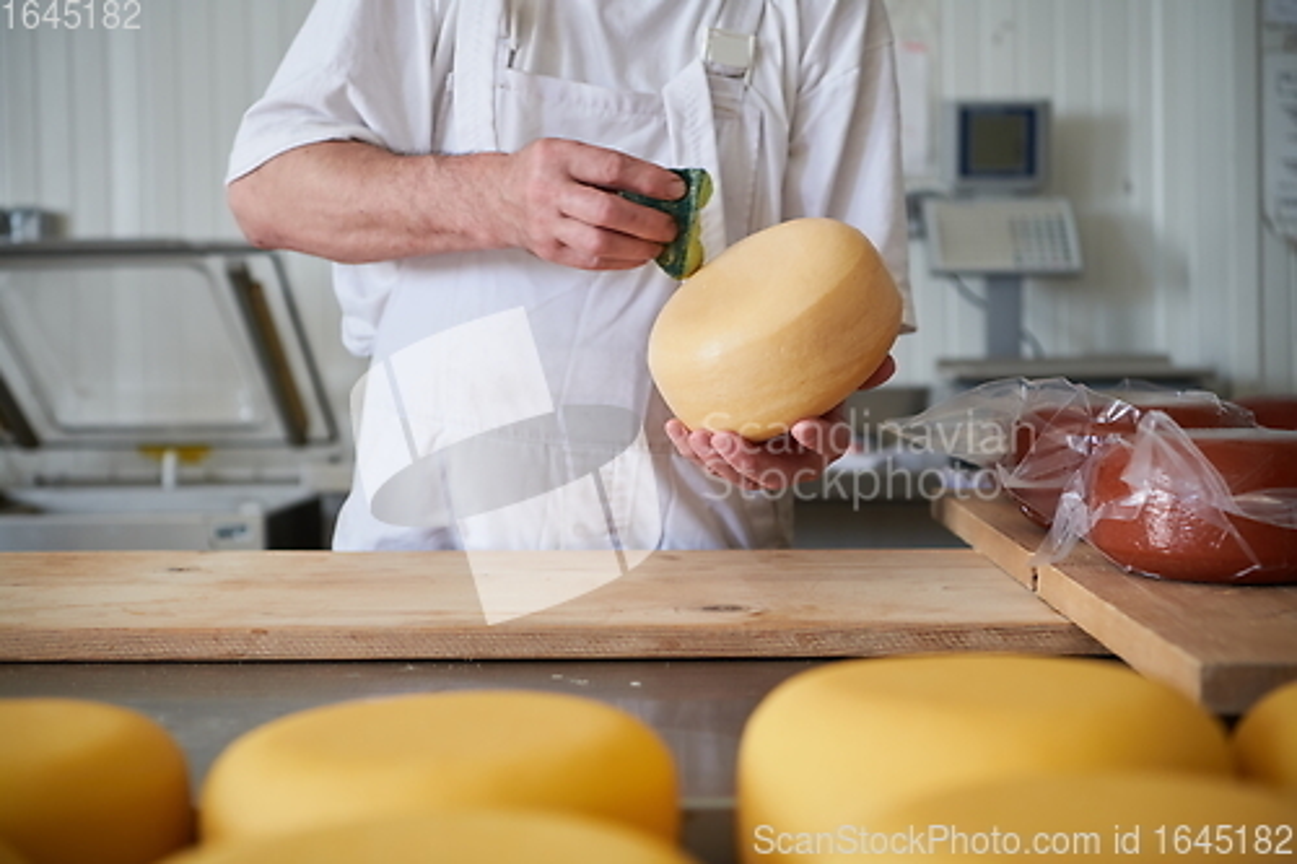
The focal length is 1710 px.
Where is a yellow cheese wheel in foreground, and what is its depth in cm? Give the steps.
Position in the image: (950, 732)
Endpoints: (743, 758), (1210, 717)
Span in pixels = √((1210 - 743)² + (758 - 717)²) = 469 px
Real span ≈ 23.0 cm
Depth = focal length × real span / span in pixels = 1710 × 23.0 / 469 = 83.9 cm
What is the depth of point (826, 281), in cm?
118.4
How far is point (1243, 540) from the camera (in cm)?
113.0
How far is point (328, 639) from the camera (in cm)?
113.1
